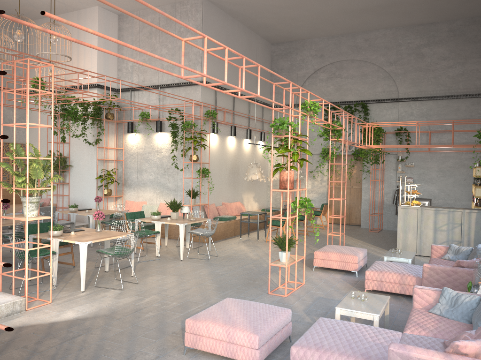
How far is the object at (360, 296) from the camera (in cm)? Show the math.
Opposite edges: (351, 295), (368, 298)
Physical size ≈ 22.6 cm
Apparent size = √((368 - 351)² + (298 - 295)²) = 17 px
Focal length ≈ 420 px
Distance from the camera = focal length · physical size / apparent size = 420 · 22.6 / 17 = 558.4 cm
